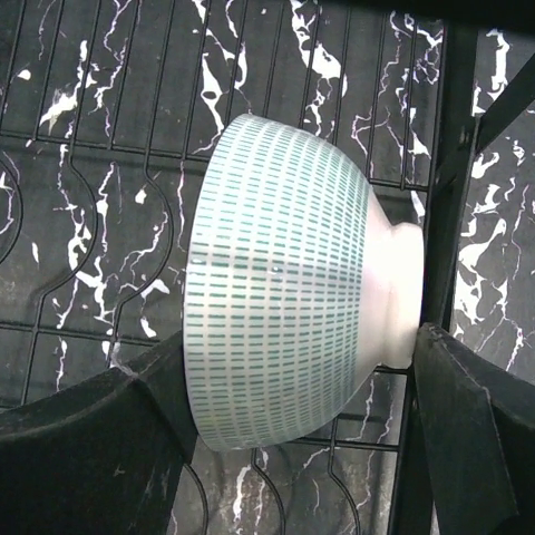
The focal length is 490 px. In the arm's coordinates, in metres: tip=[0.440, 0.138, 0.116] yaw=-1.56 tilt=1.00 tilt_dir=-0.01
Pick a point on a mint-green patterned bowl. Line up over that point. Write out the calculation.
Mint-green patterned bowl: at (305, 268)
Going straight down, the gripper lands at: (311, 329)
Offset right in the picture ≈ -0.001 m
Offset up in the picture ≈ 0.015 m
Picture right, in the arm's axes = (cos(yaw), sin(yaw)) = (cos(-1.56), sin(-1.56)) = (0.011, -1.000)
Picture up, in the arm's axes = (-sin(yaw), cos(yaw)) = (1.000, 0.011)
Move = offset right · picture right + offset up · picture up = -0.001 · (0.011, -1.000) + 0.015 · (1.000, 0.011) = (0.015, 0.001) m
New position = tip + move = (0.440, 0.138) + (0.015, 0.001) = (0.455, 0.139) m
Distance to move = √(0.015² + 0.001²) = 0.015 m
Lined up already (within 0.02 m)? 0.015 < 0.02, so yes
